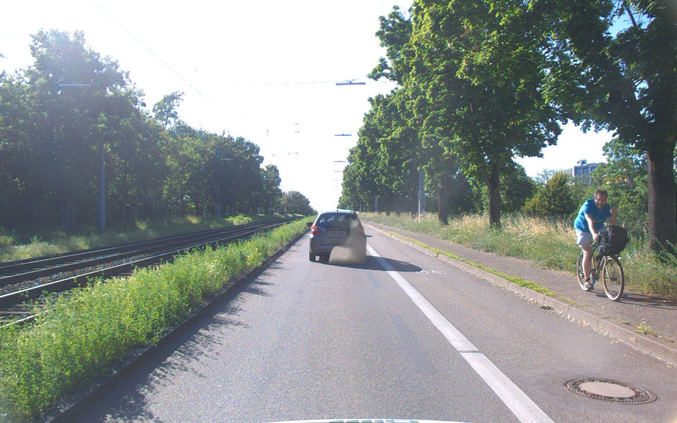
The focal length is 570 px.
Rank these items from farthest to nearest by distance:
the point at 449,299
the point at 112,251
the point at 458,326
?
1. the point at 112,251
2. the point at 449,299
3. the point at 458,326

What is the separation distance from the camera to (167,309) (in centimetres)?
680

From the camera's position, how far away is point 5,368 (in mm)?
4179

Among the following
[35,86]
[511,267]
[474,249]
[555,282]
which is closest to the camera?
[555,282]

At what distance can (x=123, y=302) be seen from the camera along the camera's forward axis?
279 inches

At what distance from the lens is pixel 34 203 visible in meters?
48.4

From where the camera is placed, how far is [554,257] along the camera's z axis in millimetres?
13709

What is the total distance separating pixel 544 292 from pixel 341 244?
23.0ft

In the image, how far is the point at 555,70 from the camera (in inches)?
488

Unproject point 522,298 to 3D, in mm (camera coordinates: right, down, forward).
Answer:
(3227, 1562, 10306)

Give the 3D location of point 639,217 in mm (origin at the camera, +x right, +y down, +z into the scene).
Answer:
(27258, 858, 52519)

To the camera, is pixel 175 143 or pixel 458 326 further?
pixel 175 143

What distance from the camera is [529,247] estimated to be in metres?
16.7

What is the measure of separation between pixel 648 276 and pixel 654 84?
3.75 m

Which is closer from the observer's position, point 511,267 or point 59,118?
point 511,267

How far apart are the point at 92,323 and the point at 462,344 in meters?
3.94

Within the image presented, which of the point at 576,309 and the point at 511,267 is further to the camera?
the point at 511,267

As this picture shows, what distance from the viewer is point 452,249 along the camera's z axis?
21.0 m

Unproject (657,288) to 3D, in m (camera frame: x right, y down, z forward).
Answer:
(4.92, 1.20, 8.94)

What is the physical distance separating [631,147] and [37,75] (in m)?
39.8

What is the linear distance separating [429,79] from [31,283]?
1613cm

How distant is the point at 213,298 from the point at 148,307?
8.97 ft

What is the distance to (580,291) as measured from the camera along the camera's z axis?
995cm
